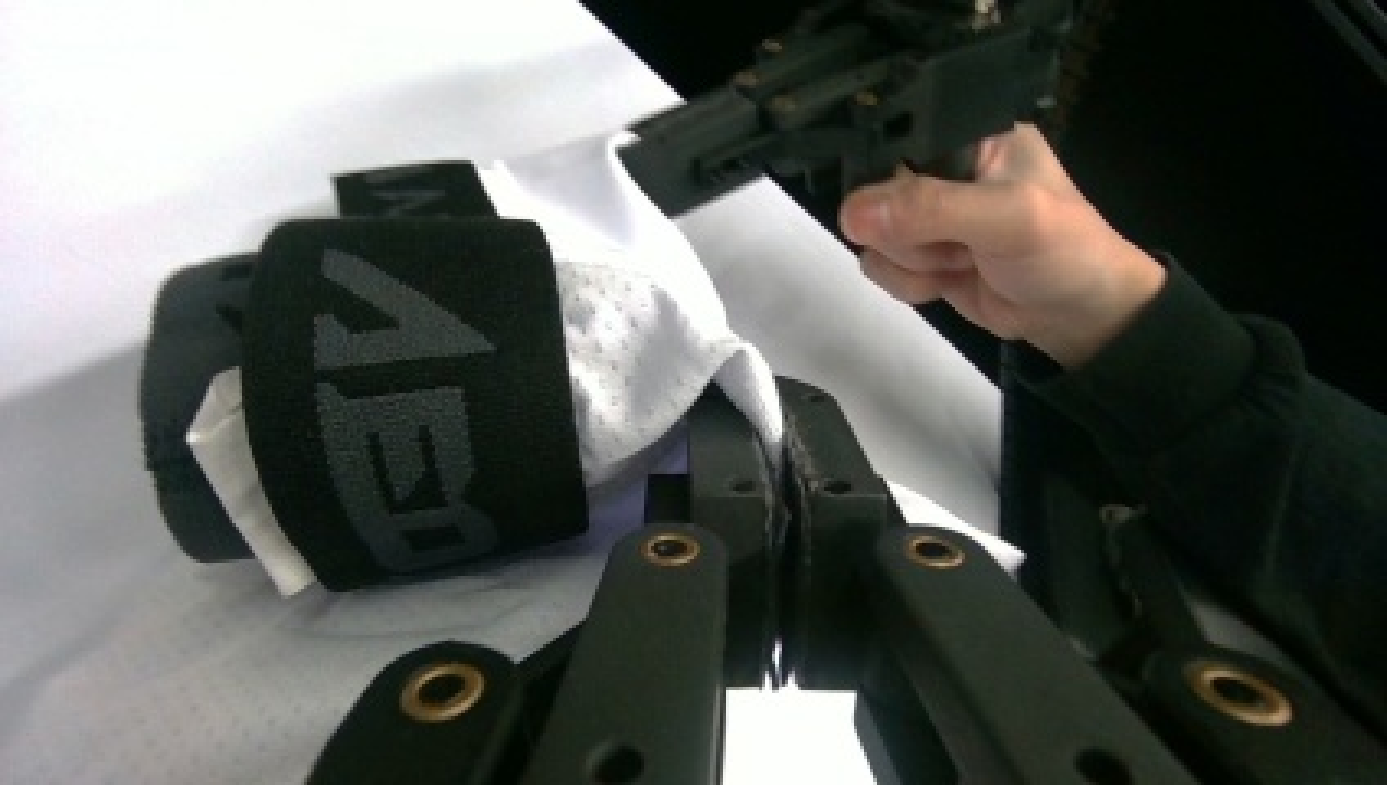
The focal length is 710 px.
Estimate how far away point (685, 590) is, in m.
0.066
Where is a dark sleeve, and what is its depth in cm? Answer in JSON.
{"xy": [1244, 449], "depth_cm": 26.6}
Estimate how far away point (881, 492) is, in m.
0.081
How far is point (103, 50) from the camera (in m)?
0.194
